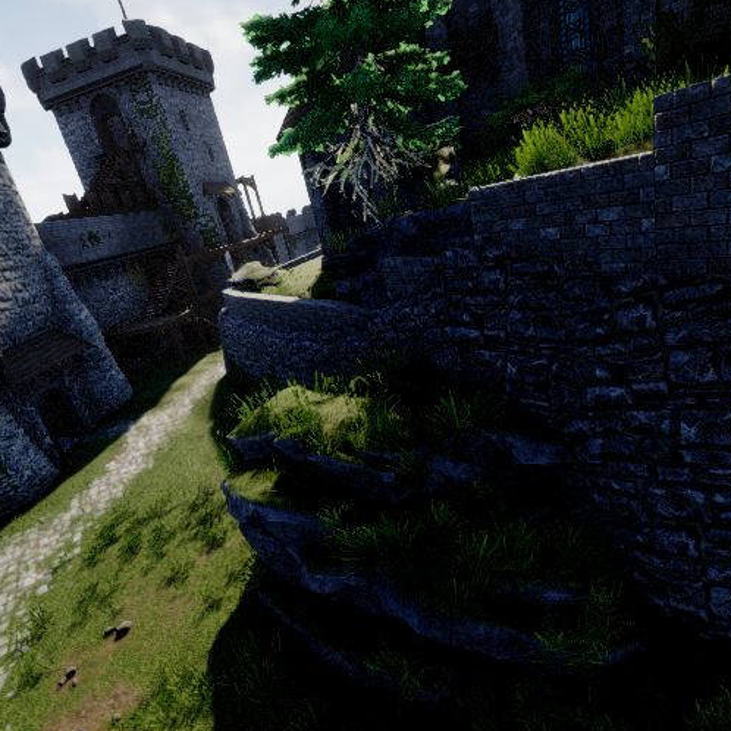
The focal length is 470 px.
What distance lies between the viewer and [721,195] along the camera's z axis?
5.29 metres

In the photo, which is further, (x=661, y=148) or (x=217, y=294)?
(x=217, y=294)

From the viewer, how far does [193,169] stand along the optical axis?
40165 millimetres

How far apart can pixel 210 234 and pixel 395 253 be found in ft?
113

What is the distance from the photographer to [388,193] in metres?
11.0

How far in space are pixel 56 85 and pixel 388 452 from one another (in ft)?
149

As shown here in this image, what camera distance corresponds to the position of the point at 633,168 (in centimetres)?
590

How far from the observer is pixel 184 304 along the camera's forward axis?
35.4 meters

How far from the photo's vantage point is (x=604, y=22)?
40.4 ft

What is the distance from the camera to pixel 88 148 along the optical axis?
39326mm

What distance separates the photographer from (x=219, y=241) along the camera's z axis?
42.7 m

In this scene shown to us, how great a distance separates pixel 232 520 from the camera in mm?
13374

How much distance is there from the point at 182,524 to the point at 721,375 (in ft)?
43.8

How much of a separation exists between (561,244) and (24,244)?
81.3 ft

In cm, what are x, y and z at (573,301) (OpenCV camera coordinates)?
(312, -96, 719)

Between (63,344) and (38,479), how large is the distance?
23.4ft

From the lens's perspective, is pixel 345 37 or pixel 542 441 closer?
pixel 542 441

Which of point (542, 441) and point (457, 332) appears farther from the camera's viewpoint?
point (457, 332)

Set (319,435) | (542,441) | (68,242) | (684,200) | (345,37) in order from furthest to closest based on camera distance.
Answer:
(68,242) > (345,37) > (319,435) > (542,441) > (684,200)

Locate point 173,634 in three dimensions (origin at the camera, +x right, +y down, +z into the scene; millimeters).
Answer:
(-4118, 5776, 9899)

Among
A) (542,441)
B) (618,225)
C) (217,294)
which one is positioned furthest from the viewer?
(217,294)

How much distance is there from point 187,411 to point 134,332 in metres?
8.55

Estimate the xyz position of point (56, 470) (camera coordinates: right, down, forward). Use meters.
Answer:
(-13.00, 4.42, 19.34)
